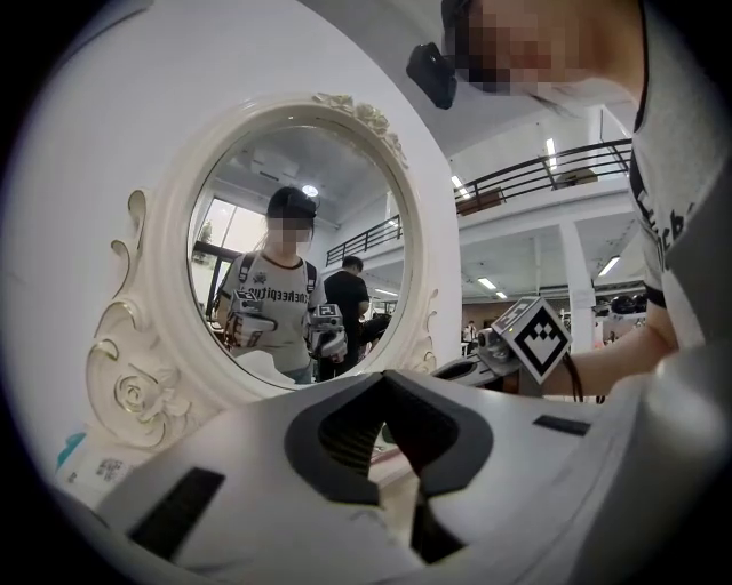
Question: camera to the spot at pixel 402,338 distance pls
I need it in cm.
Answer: around 37.0 centimetres

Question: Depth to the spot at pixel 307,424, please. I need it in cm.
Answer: around 5.4 centimetres

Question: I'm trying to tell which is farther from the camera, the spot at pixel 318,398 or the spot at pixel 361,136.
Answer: the spot at pixel 361,136

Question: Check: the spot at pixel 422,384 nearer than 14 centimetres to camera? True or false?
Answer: true

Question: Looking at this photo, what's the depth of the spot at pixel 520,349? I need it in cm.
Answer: around 13.1 centimetres

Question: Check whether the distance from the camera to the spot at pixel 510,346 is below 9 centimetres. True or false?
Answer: false

